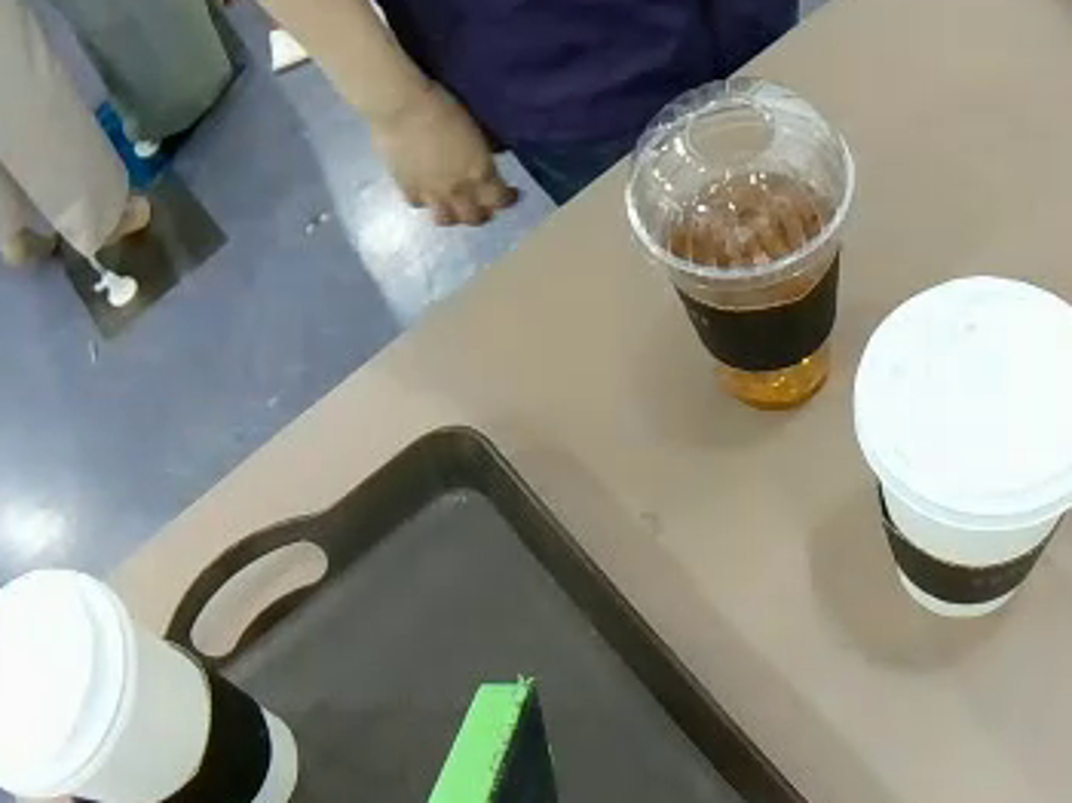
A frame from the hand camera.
From the camera's view, which of the two is not the leftmost: the iced coffee cup at <742, 179> or the white cup at <987, 381>?
A) the iced coffee cup B) the white cup
B) the white cup
Which of the white cup at <987, 381> or the iced coffee cup at <742, 179> would a wiper moving downward from the image's top border reach sooner?
A) the iced coffee cup B) the white cup
A) the iced coffee cup
Tapping the iced coffee cup at <742, 179> on its right side as the camera sees it: will that move the iced coffee cup at <742, 179> away from the white cup at <987, 381>?
A) no B) yes
B) yes
